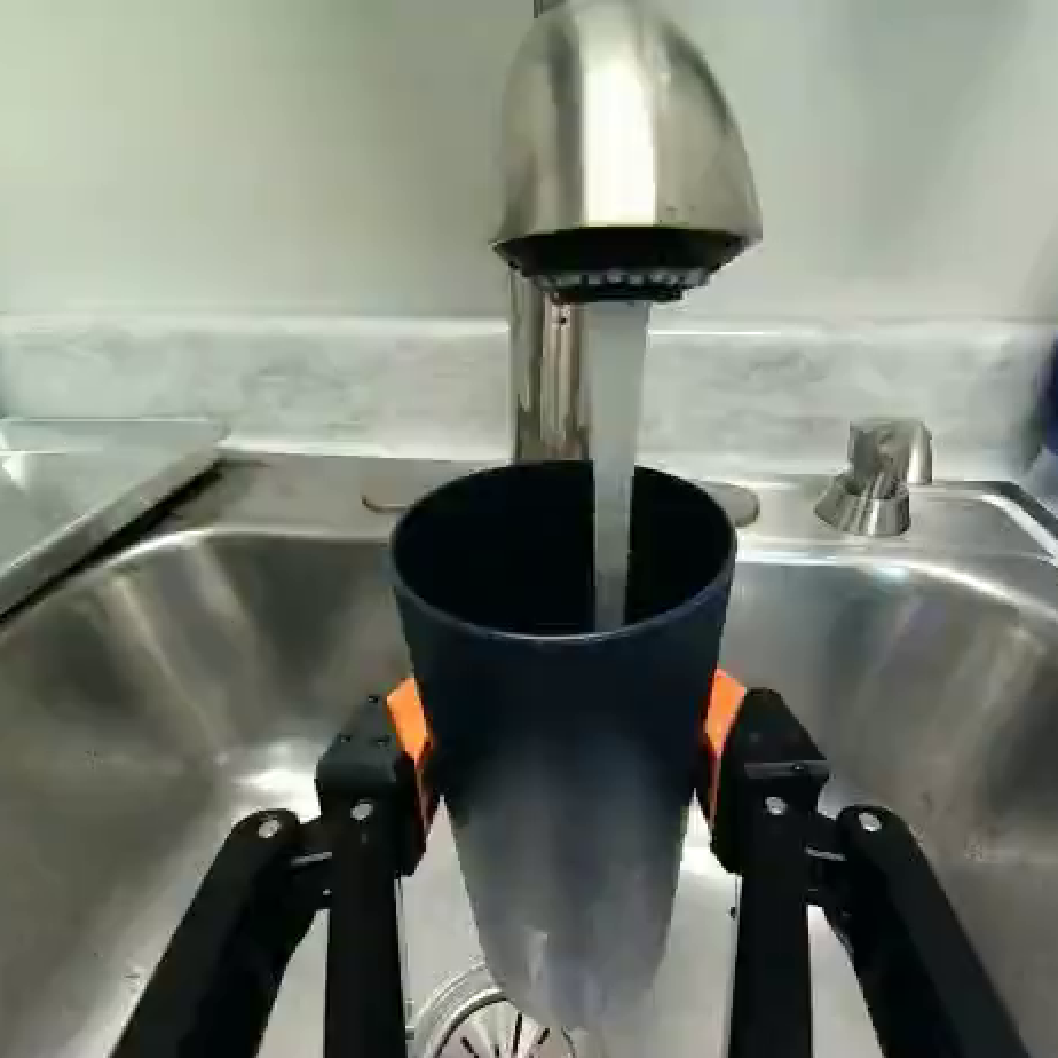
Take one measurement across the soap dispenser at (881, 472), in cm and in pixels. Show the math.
Real size ≈ 7.2 cm
Edge pixels: (854, 535), (905, 418)
Apparent size = √((905 − 854)² + (535 − 418)²) = 128 px
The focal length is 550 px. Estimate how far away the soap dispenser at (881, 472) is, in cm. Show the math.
Depth = focal length × real size / apparent size = 550 × 7.2 / 128 = 30.9 cm
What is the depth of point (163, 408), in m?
0.44
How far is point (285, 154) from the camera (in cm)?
35.5
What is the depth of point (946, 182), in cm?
32.2
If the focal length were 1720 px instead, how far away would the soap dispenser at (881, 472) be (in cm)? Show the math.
Depth = focal length × real size / apparent size = 1720 × 7.2 / 128 = 96.8 cm
